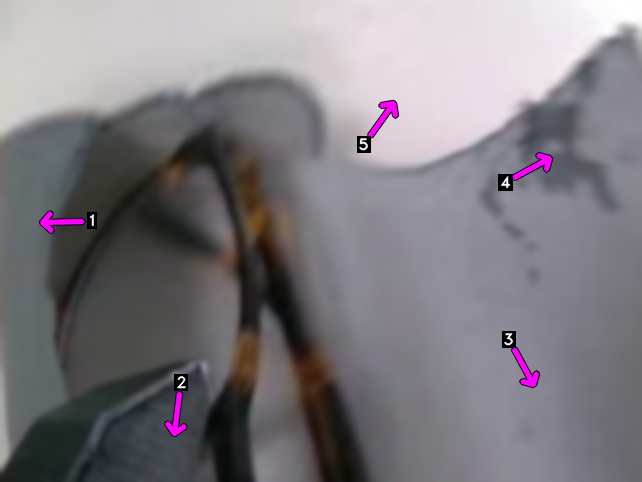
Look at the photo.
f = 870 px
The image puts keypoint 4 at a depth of 178 mm.
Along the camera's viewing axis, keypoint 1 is 127 mm out.
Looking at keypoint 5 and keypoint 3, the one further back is keypoint 5.
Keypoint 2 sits 91 mm from the camera.
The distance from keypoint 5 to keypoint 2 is 112 mm.
